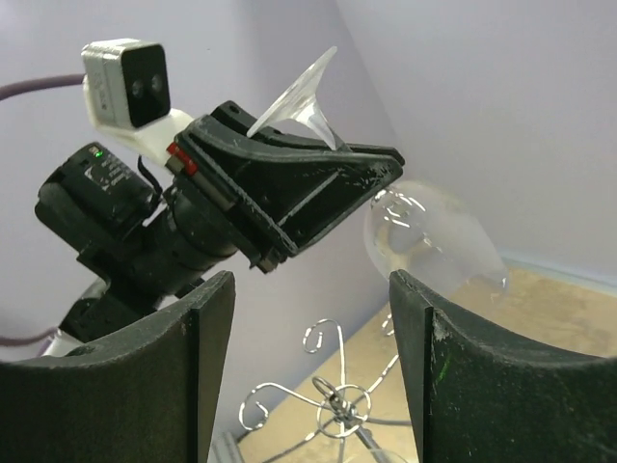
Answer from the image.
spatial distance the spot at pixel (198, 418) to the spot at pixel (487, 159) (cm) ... 77.5
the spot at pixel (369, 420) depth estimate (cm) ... 69.0
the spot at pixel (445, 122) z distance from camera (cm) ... 77.3
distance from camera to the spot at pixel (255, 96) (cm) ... 77.3
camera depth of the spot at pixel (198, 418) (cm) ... 10.2
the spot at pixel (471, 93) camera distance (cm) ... 67.6
